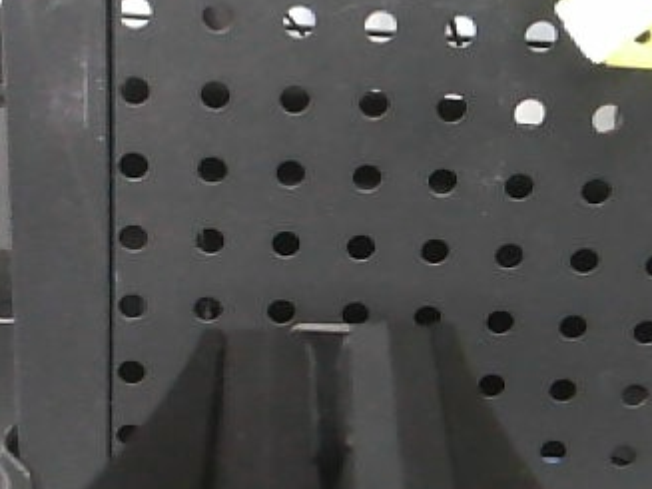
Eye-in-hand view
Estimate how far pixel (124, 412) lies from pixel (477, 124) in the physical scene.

The estimated distance from pixel (124, 412) to pixel (477, 124) is 98 millimeters.

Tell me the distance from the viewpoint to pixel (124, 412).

The distance between the lens and pixel (124, 412) is 216 millimeters.

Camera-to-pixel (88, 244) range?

The camera is separated from pixel (88, 244) by 197 millimeters.

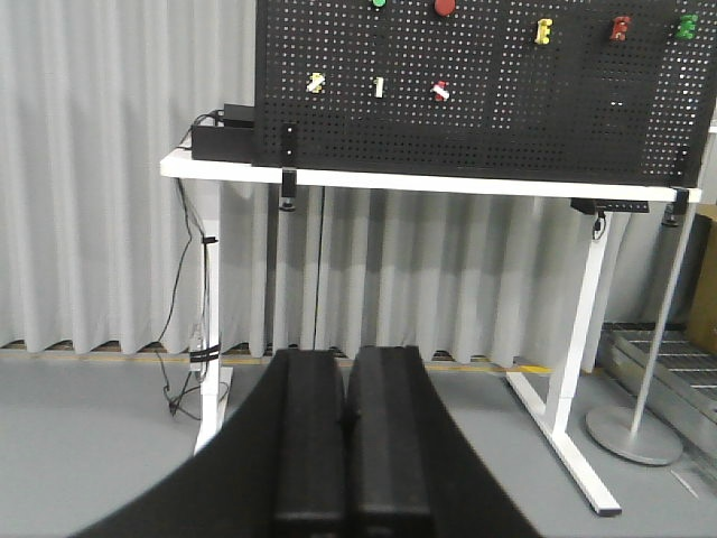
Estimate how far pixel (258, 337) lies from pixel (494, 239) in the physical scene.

The estimated distance from pixel (258, 337) to pixel (494, 239) is 906 millimeters.

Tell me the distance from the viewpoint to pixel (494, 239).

The distance between the lens and pixel (494, 239) is 1954 millimeters.

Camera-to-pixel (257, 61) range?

The camera is separated from pixel (257, 61) by 1059 millimeters.

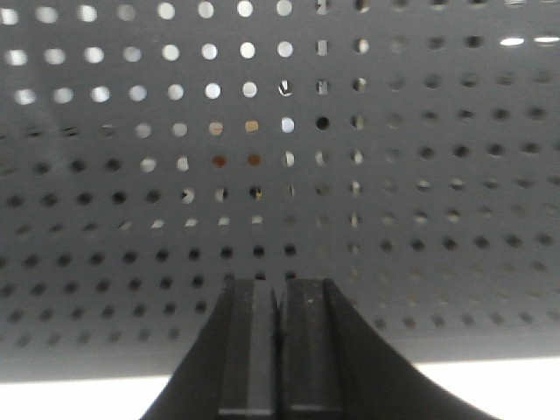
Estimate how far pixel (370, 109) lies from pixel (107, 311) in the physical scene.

The estimated distance from pixel (370, 109) to pixel (107, 311) is 158 millimeters.

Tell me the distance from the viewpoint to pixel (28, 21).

The distance between the lens and pixel (28, 21) is 165 millimeters.

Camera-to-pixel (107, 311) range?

The camera is separated from pixel (107, 311) by 215 millimeters.

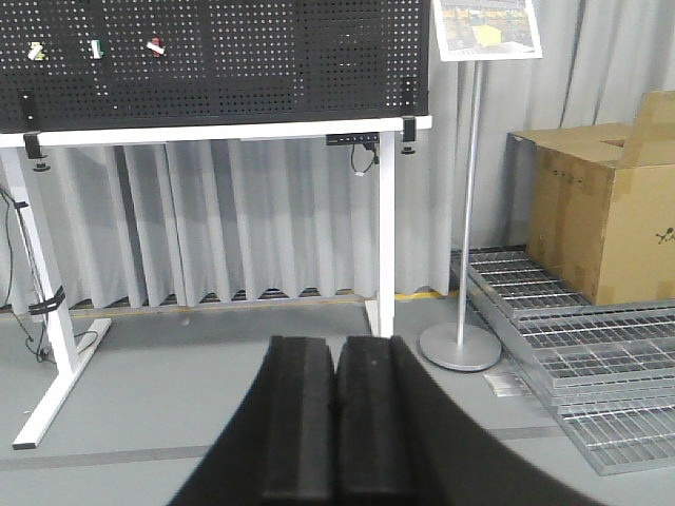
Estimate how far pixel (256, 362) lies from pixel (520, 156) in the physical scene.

The estimated distance from pixel (256, 362) to pixel (520, 156) is 1338 millimeters.

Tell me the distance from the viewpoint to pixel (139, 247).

The distance between the lens and pixel (139, 247) is 2040 millimeters.

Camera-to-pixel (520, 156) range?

The camera is separated from pixel (520, 156) by 2167 millimeters.

